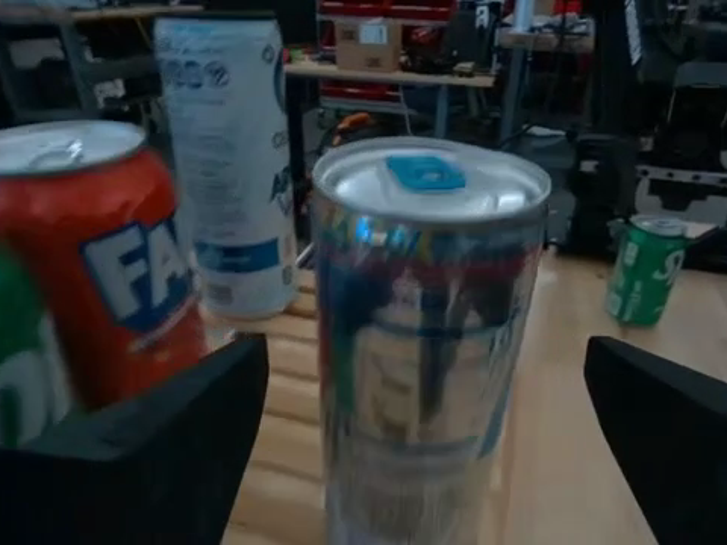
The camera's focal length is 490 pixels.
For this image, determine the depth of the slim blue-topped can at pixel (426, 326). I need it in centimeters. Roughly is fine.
10 centimeters
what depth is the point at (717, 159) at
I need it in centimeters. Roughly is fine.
39 centimeters
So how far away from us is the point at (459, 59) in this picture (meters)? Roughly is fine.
2.90 meters
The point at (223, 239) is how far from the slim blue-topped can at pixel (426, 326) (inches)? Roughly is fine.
7 inches
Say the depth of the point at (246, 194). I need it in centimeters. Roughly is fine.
25 centimeters
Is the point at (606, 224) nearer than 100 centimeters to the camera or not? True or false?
true
